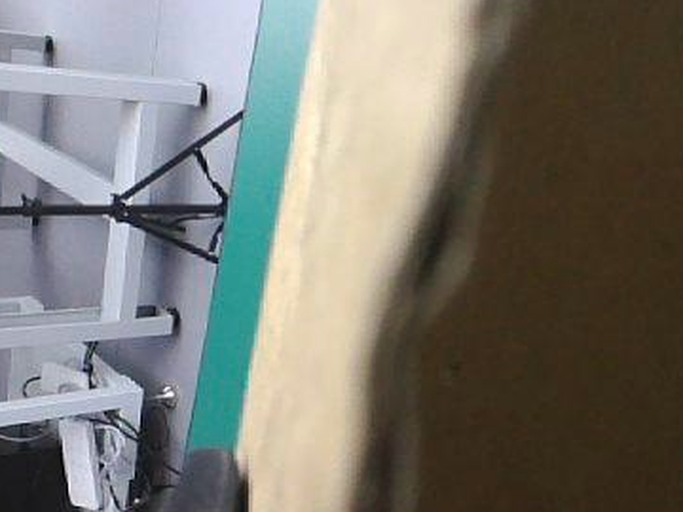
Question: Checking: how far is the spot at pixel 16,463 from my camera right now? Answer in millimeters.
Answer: 2572 mm

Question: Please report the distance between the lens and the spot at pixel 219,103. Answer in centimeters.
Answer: 229.5 cm

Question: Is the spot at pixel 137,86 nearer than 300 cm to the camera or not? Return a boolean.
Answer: True

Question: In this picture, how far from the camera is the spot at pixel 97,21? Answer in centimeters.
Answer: 282.1 cm

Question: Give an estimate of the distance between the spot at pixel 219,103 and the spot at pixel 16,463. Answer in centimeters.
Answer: 117.8 cm

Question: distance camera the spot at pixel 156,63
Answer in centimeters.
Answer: 254.0 cm

